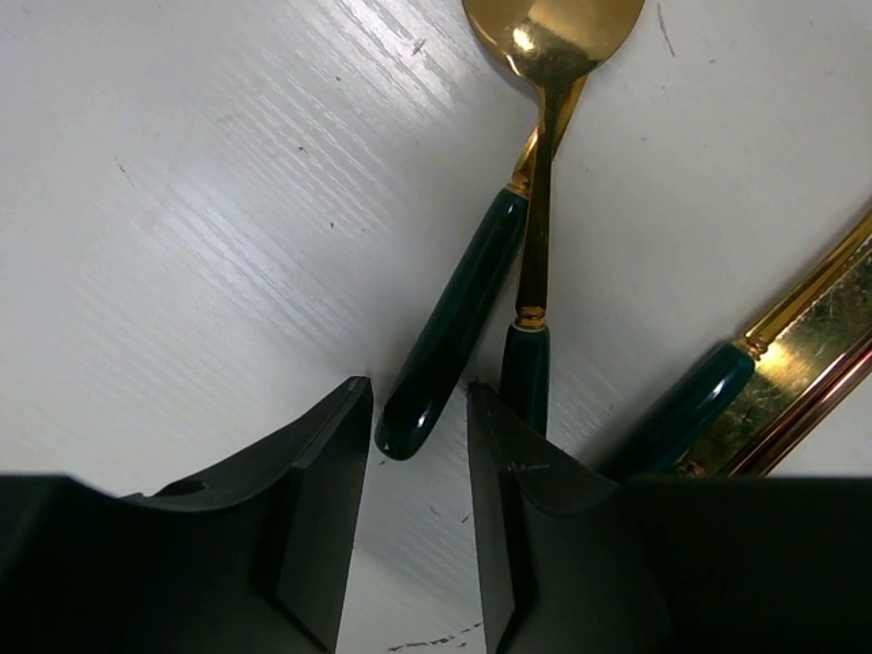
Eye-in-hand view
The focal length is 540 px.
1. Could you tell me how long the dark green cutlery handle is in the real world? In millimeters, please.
80
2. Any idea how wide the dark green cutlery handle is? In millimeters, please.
14
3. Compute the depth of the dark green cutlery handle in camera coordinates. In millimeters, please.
139
